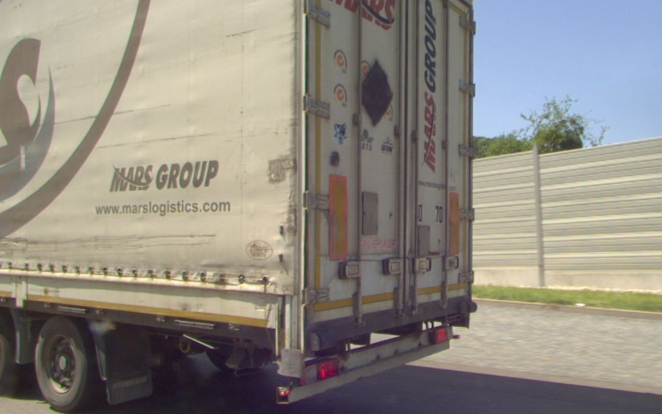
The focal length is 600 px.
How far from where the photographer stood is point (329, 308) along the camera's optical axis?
3684mm

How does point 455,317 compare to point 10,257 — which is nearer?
point 455,317

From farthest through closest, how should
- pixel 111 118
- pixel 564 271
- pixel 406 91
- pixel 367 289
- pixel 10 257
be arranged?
pixel 564 271 → pixel 10 257 → pixel 111 118 → pixel 406 91 → pixel 367 289

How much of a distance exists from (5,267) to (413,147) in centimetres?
430

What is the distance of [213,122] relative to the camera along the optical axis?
4.42 metres

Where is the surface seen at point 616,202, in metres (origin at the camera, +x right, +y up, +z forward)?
(8.00, 0.14, 16.01)

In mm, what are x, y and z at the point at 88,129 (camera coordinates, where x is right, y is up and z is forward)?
(-2006, 614, 5356)

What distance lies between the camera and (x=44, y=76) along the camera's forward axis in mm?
5849

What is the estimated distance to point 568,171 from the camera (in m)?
17.2

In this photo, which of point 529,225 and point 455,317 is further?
point 529,225

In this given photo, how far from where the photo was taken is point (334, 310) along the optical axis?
3.71 metres

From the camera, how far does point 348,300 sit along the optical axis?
368 centimetres

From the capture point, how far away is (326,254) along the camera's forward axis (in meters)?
3.75

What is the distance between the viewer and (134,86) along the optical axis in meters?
4.98

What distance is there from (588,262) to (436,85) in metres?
14.0

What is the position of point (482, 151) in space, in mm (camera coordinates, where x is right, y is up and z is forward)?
(1352, 473, 5232)

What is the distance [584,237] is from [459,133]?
44.6ft

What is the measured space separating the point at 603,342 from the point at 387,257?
6.16 m

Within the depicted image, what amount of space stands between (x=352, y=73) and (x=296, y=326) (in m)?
1.58

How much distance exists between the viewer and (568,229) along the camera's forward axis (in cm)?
1711

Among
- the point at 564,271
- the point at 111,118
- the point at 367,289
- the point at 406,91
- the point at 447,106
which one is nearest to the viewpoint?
the point at 367,289

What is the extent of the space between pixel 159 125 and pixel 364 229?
6.43ft

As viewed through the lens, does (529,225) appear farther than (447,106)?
Yes
